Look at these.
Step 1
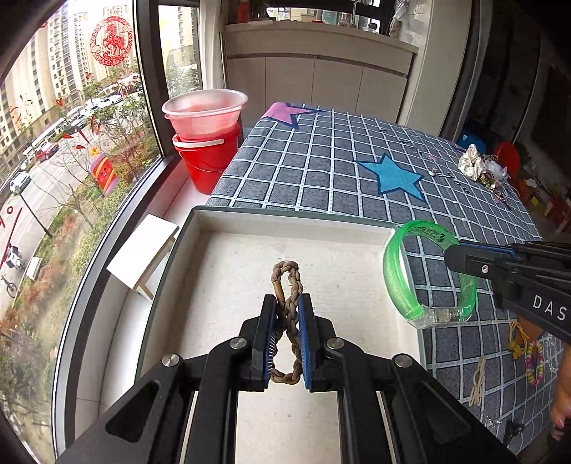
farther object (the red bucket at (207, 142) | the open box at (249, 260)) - the red bucket
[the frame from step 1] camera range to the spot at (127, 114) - 63.6 centimetres
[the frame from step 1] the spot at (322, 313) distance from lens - 17.9 centimetres
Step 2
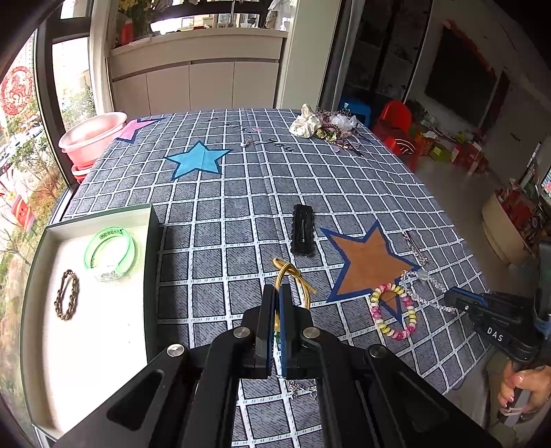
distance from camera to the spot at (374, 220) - 31.3 centimetres
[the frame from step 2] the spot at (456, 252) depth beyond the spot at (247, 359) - 22.8 centimetres
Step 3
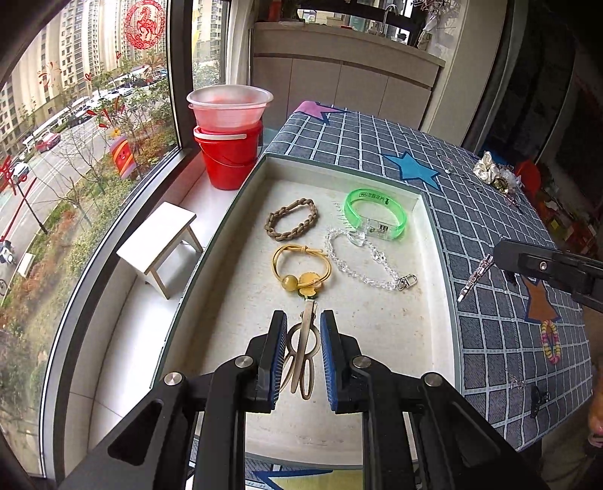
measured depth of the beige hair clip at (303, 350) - 11.9 centimetres
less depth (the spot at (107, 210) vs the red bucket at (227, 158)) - the spot at (107, 210)
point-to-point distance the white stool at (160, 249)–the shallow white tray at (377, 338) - 69.7 centimetres
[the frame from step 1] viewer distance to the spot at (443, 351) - 15.8 centimetres
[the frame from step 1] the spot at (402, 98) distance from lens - 103.2 centimetres
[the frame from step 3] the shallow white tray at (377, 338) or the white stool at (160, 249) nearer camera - the shallow white tray
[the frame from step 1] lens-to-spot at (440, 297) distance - 19.2 centimetres
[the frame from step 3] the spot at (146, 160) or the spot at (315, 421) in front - the spot at (315, 421)
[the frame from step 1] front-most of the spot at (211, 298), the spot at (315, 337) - the spot at (315, 337)
